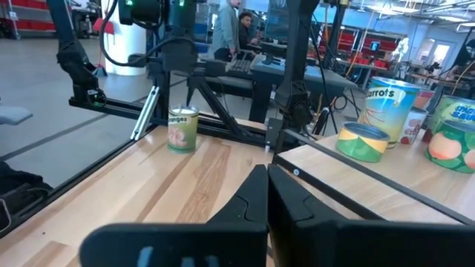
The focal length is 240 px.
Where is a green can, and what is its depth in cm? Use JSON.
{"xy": [182, 114], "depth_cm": 52.1}
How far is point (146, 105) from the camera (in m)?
0.620
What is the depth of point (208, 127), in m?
0.678
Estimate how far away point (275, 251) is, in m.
0.081
